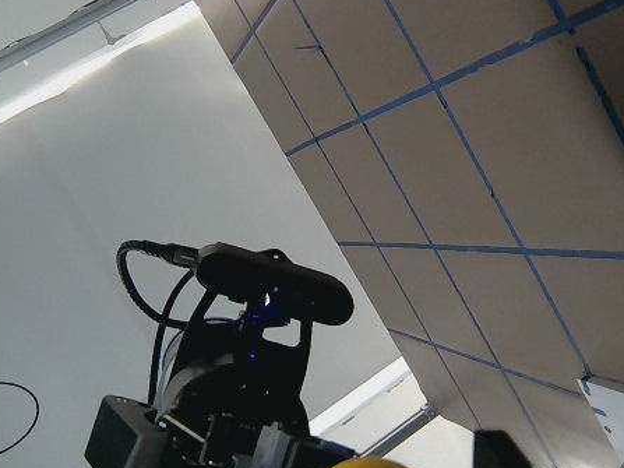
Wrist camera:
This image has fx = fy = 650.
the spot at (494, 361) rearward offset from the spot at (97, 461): 0.85 meters
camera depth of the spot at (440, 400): 1.51 meters
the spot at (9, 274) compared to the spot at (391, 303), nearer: the spot at (391, 303)
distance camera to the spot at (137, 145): 2.35 meters
